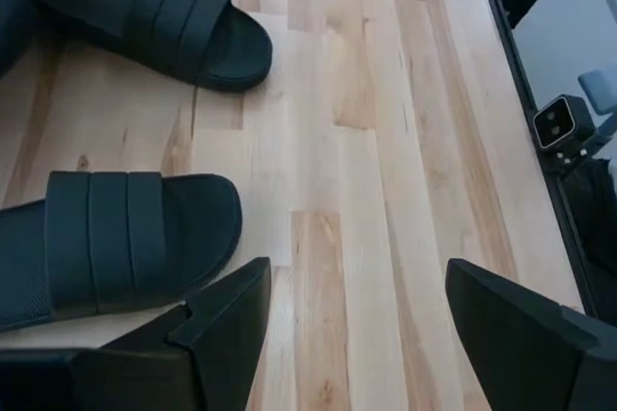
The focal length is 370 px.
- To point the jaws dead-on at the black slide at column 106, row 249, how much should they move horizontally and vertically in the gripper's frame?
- It's 14.8 centimeters left and 4.7 centimeters down.
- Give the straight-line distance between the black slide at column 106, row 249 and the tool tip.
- Something like 19.0 centimeters.
